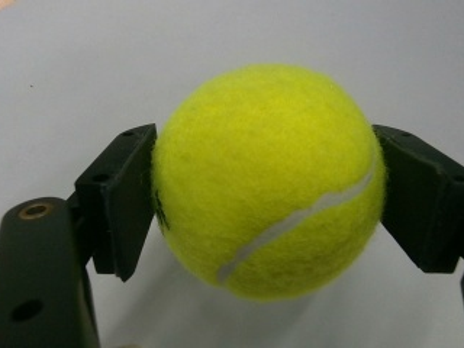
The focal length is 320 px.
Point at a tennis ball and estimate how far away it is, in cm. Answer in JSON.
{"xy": [268, 170], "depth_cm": 5.7}
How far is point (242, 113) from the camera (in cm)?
6.0
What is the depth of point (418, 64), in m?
0.195
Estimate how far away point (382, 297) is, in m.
0.138
